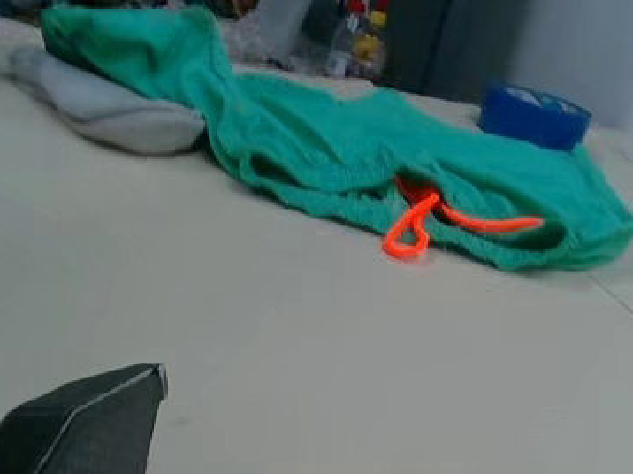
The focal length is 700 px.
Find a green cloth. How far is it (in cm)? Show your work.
Location: (324, 152)
Opposite edges: (44, 35), (624, 245)
Apparent size = √((624 − 44)² + (245 − 35)²) = 617 px
True size ≈ 44.7 cm
Depth = focal length × true size ÷ apparent size = 700 × 44.7 ÷ 617 = 50.7 cm
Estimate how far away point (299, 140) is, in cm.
51.2
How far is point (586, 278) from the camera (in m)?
0.46
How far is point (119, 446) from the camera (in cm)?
8.5
